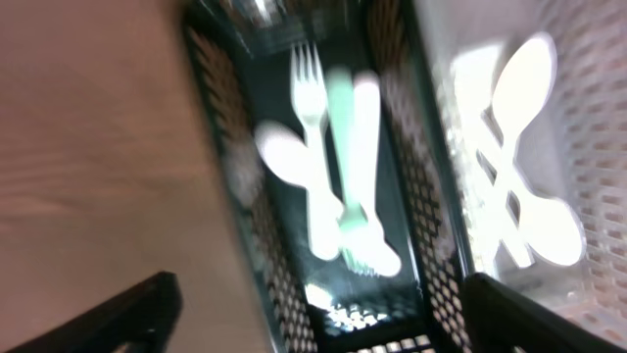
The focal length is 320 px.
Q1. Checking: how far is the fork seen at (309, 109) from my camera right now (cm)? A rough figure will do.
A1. 26

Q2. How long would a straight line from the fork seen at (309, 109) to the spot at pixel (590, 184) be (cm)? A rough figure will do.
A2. 26

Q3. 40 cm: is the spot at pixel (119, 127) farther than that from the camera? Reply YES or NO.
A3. NO.

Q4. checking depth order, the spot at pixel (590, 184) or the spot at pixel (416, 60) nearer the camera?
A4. spot at pixel (416, 60)

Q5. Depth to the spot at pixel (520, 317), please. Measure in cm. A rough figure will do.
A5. 7

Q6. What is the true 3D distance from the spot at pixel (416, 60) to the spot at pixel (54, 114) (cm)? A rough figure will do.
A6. 30

